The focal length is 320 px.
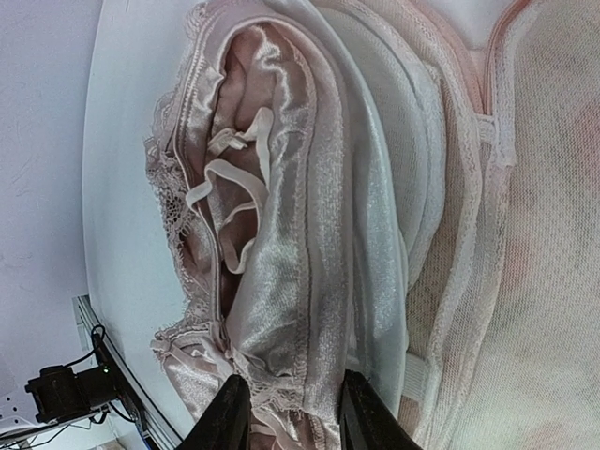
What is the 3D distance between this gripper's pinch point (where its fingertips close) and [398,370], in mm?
38

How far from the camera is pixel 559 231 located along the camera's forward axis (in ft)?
0.271

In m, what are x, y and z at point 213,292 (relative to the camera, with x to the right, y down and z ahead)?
(-0.035, 0.029, 0.136)

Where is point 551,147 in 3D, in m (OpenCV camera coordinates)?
(0.085, -0.026, 0.081)

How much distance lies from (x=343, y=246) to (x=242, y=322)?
0.042 metres

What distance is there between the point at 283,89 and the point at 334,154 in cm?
2.8

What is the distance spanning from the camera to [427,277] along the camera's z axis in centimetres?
11.1

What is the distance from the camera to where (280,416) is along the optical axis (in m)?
0.103

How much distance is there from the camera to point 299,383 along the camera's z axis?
3.75 inches

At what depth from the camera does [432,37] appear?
0.091m

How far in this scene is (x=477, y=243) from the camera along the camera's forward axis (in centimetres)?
10.1

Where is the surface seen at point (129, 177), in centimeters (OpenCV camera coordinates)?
(-17.0, -5.0, 30.3)

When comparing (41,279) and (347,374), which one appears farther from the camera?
(41,279)

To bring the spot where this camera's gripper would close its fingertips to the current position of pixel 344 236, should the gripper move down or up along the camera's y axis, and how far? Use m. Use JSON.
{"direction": "up", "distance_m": 0.048}

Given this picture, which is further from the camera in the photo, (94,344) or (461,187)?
(94,344)

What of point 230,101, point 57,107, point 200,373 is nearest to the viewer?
point 230,101

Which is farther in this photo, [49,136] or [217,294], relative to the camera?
[49,136]

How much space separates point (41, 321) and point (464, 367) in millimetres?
685

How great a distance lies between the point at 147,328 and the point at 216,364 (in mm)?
229

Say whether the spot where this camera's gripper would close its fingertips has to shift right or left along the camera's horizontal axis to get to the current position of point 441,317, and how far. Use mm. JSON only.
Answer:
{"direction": "right", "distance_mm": 54}

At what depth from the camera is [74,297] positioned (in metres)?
0.528

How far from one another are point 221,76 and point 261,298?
92 mm

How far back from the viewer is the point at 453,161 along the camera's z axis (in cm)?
10.3

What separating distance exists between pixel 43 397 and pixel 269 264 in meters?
0.478

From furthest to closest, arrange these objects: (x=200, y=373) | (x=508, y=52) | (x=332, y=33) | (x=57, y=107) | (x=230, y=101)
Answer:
(x=57, y=107) > (x=200, y=373) > (x=230, y=101) > (x=332, y=33) > (x=508, y=52)

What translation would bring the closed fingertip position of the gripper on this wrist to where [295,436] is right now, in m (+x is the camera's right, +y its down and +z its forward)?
(0.000, 0.030, 0.012)

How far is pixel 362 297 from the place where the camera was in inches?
3.96
